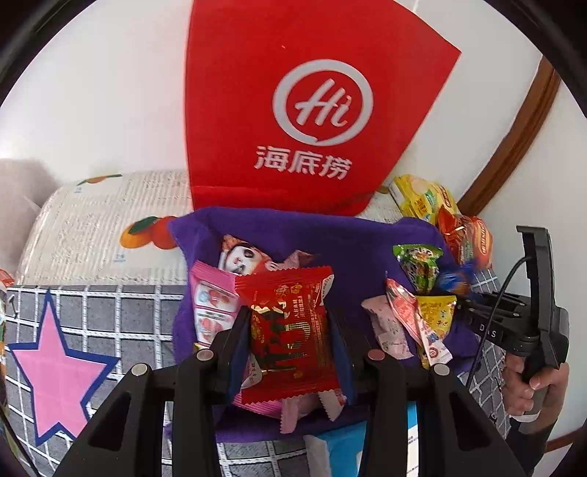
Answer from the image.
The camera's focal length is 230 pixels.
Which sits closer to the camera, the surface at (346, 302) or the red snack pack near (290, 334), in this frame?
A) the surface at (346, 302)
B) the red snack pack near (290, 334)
B) the red snack pack near (290, 334)
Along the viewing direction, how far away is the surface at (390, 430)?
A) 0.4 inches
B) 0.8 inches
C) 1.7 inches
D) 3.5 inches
C) 1.7 inches
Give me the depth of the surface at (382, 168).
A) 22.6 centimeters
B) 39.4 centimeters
A) 22.6 centimeters
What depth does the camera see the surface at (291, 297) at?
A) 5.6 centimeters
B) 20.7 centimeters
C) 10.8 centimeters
C) 10.8 centimeters
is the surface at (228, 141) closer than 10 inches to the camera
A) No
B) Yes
B) Yes
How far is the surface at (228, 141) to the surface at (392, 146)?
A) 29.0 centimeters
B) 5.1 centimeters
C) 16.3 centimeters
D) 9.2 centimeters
C) 16.3 centimeters
